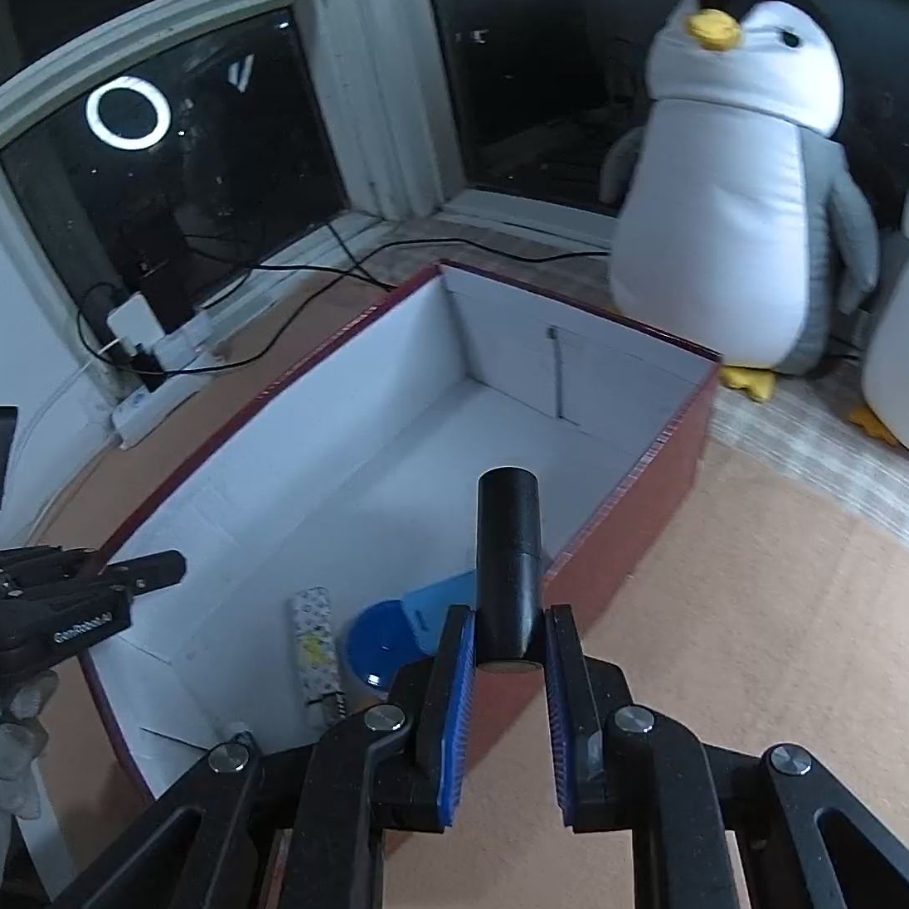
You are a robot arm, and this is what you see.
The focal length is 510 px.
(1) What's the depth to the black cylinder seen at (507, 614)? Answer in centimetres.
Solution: The black cylinder seen at (507, 614) is at a depth of 11.9 cm.
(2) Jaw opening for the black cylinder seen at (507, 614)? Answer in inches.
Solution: The real width of the black cylinder seen at (507, 614) is roughly 0.6 in.
